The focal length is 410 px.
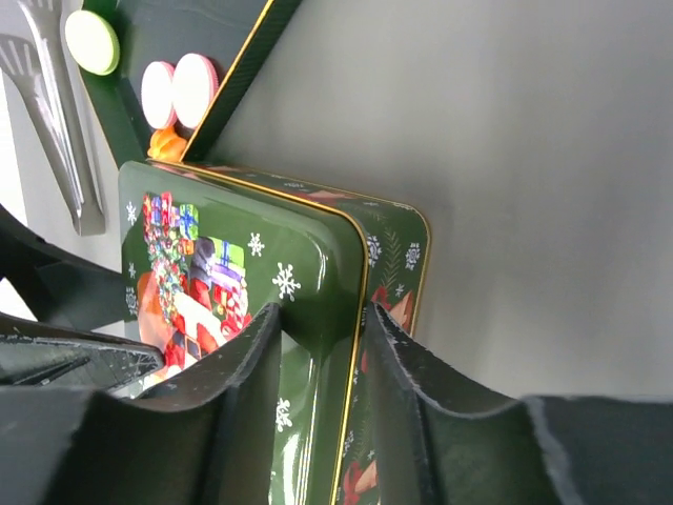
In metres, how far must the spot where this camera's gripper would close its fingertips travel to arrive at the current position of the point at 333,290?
0.021

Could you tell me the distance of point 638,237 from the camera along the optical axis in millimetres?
125

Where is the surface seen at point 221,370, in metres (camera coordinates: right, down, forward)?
(-0.024, 0.024, 0.086)

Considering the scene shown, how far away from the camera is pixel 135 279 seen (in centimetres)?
23.3

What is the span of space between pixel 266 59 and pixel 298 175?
0.066 meters

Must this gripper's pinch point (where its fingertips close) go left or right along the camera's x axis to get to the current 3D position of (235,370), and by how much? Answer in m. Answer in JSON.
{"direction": "left", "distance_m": 0.017}

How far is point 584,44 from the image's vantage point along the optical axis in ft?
0.416

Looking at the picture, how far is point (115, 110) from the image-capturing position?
13.33 inches

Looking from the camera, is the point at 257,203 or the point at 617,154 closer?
the point at 617,154

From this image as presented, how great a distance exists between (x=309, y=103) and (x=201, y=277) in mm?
101

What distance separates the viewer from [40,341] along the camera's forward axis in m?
0.187

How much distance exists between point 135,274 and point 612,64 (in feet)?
0.772

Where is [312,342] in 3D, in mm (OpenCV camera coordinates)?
(-8, 29, 136)

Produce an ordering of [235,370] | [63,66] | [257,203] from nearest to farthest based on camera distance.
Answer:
[235,370], [257,203], [63,66]

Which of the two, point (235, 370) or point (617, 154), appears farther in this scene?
point (617, 154)

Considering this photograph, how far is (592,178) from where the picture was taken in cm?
13.1

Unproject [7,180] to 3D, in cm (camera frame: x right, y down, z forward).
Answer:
(-53.7, -12.4, 66.5)

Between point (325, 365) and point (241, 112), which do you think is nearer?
point (325, 365)

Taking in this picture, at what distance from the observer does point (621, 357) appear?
13.3 cm

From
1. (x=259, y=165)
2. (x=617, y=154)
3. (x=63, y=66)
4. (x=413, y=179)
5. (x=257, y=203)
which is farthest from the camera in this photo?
(x=63, y=66)

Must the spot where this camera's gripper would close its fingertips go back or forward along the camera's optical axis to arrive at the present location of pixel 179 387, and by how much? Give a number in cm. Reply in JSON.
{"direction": "back", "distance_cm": 7.4}

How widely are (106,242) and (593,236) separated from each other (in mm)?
430

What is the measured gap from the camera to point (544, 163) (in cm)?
14.0

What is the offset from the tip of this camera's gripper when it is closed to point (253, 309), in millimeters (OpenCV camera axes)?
(-28, 0, 8)

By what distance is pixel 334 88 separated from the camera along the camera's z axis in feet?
0.639

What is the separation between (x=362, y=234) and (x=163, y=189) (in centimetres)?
11.2

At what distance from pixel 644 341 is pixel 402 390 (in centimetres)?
10.0
